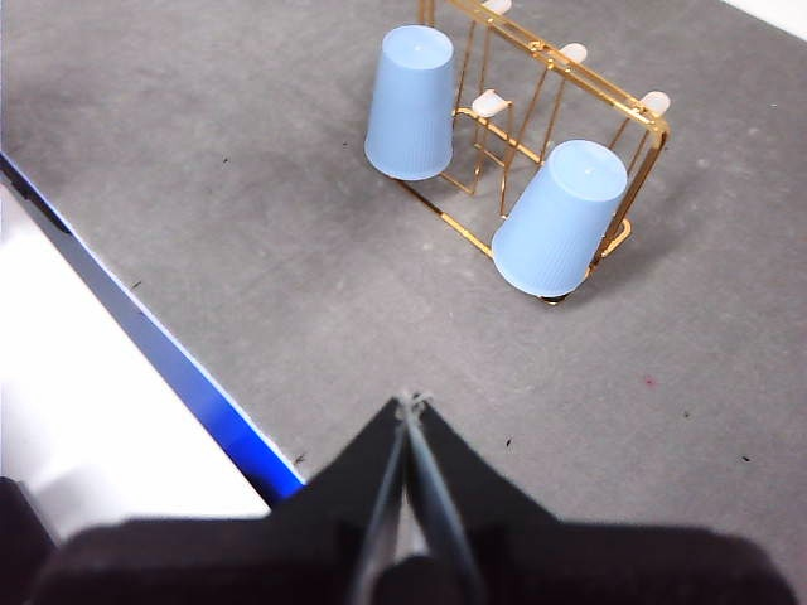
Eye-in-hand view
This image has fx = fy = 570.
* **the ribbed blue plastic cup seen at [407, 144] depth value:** 47.8 cm.
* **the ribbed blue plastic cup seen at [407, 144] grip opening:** 6.5 cm.
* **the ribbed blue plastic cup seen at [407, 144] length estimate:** 12.2 cm.
